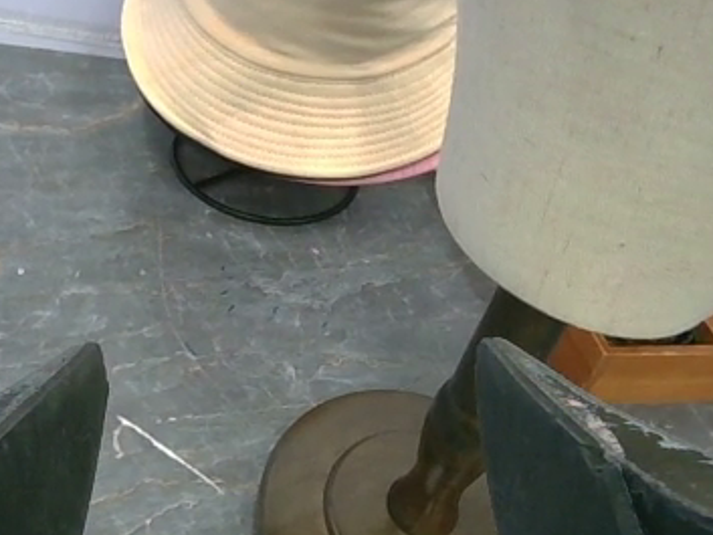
Q1. Camera-to-point at (469, 73) range?
A1. About 0.211 meters

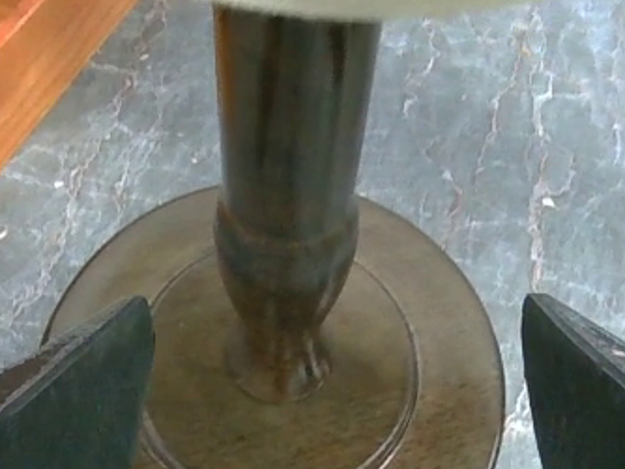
Q2. Camera-to-point at (264, 221) range?
A2. About 0.153 meters

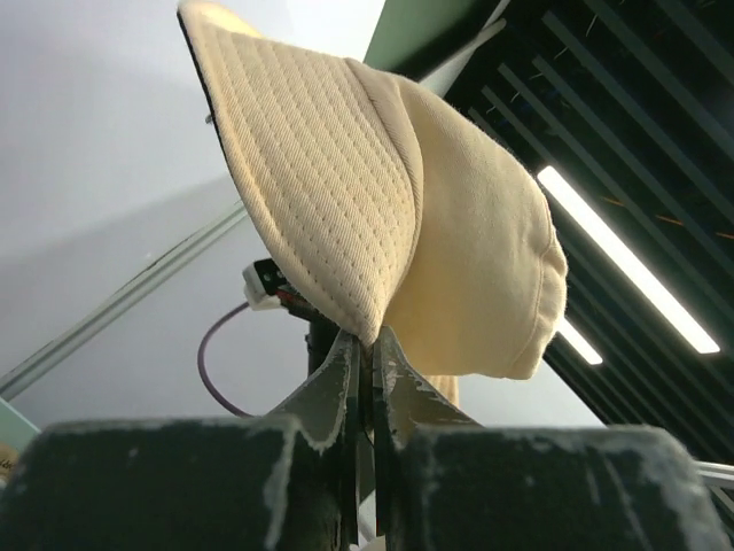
Q3. Camera-to-point at (439, 366) range?
A3. About 0.192 meters

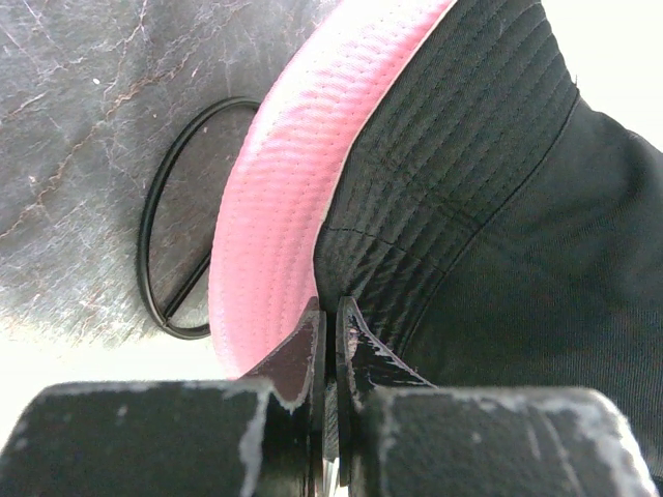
Q4. Camera-to-point at (332, 293) range?
A4. About 0.144 meters

